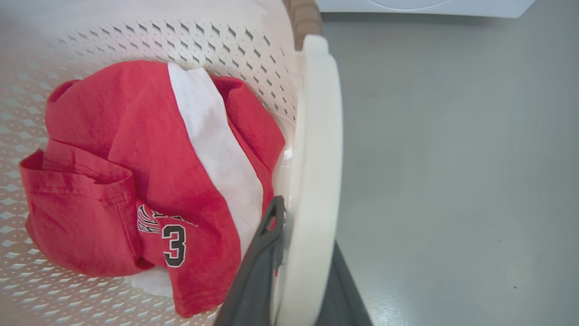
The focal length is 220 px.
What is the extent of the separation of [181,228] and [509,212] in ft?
0.918

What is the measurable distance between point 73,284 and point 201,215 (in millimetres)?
129

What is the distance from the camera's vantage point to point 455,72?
0.718ft

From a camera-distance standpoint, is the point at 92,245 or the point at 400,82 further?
the point at 400,82

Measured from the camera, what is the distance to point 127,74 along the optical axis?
0.161m

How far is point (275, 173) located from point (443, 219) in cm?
16.3

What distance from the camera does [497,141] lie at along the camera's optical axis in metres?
0.202

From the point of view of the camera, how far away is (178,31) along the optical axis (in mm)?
143

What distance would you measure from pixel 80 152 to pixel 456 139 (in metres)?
0.322

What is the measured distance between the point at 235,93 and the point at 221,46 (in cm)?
3.2

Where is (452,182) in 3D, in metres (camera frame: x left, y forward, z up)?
(-0.156, 0.206, -0.019)

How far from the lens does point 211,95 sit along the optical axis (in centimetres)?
15.8

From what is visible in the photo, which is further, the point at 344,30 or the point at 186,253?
the point at 344,30

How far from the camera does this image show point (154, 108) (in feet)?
0.518

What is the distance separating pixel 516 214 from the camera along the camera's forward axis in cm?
19.0

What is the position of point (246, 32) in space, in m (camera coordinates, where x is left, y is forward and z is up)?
(0.026, 0.132, 0.079)

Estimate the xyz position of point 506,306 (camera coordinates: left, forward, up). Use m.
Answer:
(-0.192, 0.182, -0.126)

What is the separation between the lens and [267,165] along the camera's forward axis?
0.182 metres

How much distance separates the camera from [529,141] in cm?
19.5

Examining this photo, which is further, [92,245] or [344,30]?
[344,30]

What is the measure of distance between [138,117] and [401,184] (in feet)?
0.771
